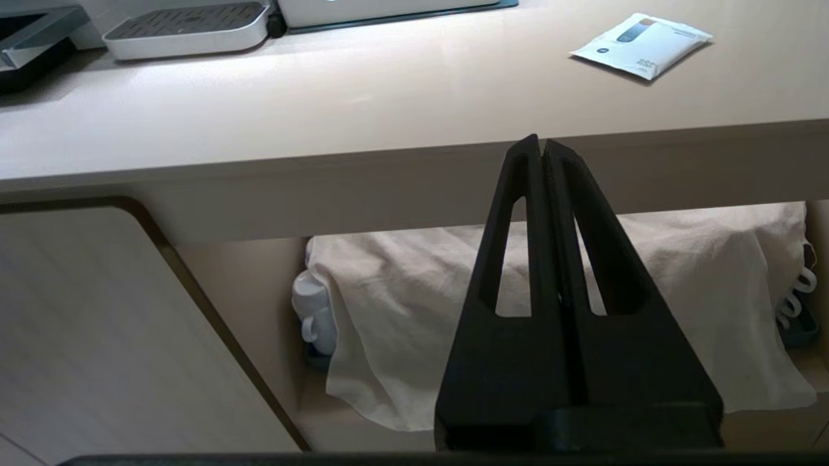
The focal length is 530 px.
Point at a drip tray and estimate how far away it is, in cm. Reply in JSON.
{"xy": [214, 28], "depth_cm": 63.2}
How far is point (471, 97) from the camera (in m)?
0.51
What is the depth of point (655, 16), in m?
0.62
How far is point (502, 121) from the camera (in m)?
0.48
